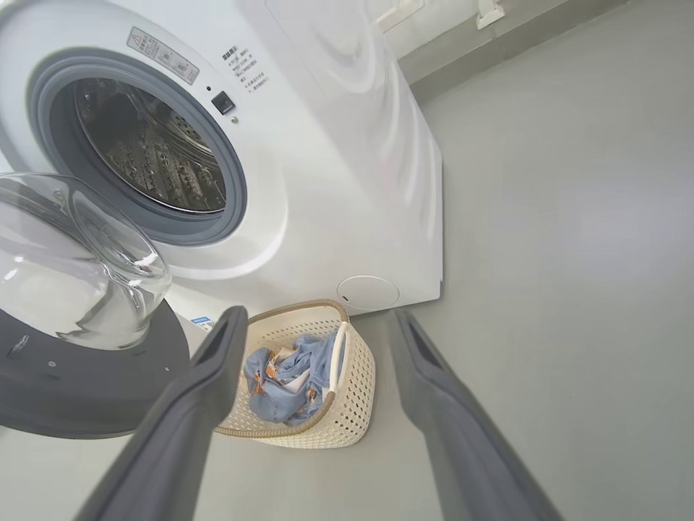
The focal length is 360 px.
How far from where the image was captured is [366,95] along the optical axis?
0.554 meters

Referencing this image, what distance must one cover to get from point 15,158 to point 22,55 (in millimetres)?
201

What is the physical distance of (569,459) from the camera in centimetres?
40.8

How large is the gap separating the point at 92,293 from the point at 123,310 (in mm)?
42

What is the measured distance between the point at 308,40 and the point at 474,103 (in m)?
0.700

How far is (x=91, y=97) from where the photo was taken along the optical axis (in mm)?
595

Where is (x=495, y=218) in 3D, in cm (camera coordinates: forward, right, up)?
(70.7, 27.5, 7.8)

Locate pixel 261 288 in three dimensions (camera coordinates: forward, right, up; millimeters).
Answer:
(676, -168, -53)

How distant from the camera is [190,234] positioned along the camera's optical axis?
62.9 centimetres

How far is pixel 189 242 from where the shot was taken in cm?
63.6

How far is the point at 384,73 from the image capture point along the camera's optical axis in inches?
25.77

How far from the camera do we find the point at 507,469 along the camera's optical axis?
62 mm

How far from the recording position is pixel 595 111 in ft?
2.438

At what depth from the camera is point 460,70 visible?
1.089 metres

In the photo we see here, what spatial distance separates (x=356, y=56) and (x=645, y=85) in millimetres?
558

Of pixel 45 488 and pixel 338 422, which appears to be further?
pixel 45 488

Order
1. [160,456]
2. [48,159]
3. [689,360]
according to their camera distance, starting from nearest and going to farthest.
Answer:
[160,456] → [689,360] → [48,159]

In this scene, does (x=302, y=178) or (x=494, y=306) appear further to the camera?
(x=494, y=306)

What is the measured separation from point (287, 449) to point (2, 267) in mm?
510

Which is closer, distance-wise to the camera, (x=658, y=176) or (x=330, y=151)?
(x=330, y=151)

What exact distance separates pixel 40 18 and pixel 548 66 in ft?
3.309

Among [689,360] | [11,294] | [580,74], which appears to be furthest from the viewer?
[580,74]

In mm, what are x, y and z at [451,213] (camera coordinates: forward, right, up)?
(778, 214, 96)
